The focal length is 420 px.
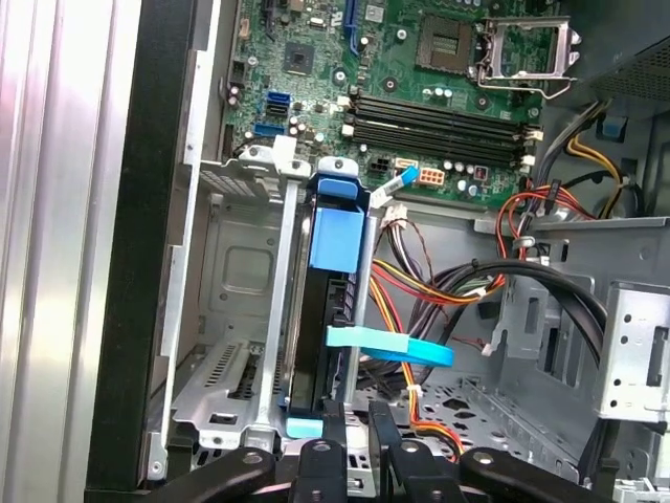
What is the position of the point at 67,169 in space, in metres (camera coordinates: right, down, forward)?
(-0.207, -0.068, 0.317)

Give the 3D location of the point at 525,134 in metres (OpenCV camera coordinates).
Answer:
(0.147, -0.095, 0.318)

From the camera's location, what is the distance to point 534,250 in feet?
1.025

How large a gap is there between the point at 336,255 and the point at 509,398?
23.3 centimetres

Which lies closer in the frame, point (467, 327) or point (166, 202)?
point (166, 202)

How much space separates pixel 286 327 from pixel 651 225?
19.2cm

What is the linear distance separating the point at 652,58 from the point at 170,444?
13.52 inches

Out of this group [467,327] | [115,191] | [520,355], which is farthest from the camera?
[467,327]

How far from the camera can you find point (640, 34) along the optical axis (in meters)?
0.252

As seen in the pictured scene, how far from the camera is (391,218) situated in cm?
32.4

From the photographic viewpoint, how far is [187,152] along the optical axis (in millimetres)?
162

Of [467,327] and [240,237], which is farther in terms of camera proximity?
[467,327]

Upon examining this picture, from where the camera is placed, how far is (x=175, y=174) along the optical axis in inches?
6.24

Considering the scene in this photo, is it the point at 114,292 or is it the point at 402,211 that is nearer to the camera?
the point at 114,292

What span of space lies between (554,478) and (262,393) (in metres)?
0.120

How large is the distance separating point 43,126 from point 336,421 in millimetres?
322

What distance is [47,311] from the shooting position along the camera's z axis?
1.050ft

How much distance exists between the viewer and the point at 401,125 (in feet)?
1.049

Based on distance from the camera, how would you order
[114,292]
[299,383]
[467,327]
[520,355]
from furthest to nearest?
[467,327]
[520,355]
[299,383]
[114,292]

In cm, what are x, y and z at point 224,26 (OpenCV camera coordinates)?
(-7.7, -16.1, 28.7)

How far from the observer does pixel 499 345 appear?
13.89 inches

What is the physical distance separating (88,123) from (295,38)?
0.567ft

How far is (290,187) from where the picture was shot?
18.0 centimetres
